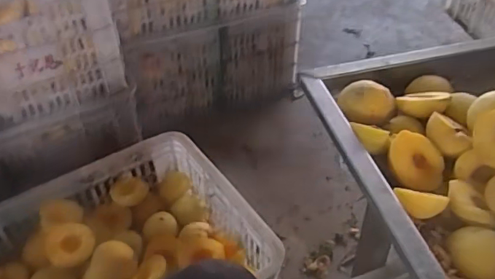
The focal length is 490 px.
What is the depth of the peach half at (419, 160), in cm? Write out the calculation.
Edges: (416, 132), (416, 190)
Real span ≈ 7.3 cm
Span in pixels = 190 - 132 = 58 px
Depth = focal length × real span / span in pixels = 490 × 7.3 / 58 = 61.7 cm
